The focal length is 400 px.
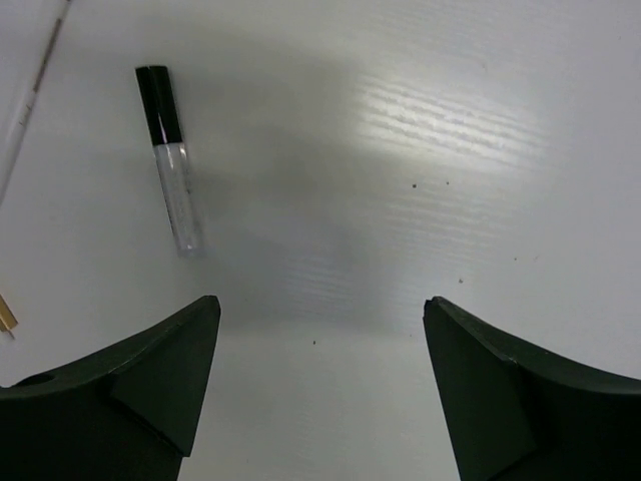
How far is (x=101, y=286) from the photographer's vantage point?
21.5 centimetres

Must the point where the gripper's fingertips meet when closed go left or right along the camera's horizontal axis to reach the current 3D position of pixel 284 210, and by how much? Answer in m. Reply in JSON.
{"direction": "left", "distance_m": 0.019}

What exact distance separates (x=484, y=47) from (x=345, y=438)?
0.764 ft

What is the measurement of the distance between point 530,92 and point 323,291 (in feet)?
0.463

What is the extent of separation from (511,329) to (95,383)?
0.213 metres

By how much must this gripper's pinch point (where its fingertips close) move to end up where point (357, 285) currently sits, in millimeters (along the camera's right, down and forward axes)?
(19, 0, 66)

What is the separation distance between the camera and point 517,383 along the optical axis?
0.254ft

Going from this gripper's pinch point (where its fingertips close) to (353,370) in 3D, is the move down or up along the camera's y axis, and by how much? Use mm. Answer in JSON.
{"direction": "down", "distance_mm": 52}

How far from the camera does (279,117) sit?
0.187 m

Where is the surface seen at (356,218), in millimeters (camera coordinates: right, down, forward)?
(14, -14, 203)

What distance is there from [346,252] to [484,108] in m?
0.097

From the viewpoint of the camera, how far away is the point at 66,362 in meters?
0.231

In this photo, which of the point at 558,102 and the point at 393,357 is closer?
the point at 558,102

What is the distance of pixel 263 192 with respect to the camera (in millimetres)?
198

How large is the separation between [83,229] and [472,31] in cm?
21.4

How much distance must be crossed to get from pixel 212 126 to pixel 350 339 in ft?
0.443

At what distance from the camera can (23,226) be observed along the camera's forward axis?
0.205m

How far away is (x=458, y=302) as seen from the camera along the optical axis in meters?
0.218

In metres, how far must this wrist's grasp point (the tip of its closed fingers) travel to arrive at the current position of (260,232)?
0.071

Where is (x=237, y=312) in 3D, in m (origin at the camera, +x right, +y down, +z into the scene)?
(-0.050, 0.037, 0.220)

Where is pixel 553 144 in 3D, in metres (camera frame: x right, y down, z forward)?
(0.110, -0.049, 0.190)

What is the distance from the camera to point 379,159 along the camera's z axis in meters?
0.193

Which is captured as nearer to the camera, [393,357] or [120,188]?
[120,188]

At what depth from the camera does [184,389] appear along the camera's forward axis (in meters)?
0.112

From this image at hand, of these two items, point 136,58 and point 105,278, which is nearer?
point 136,58
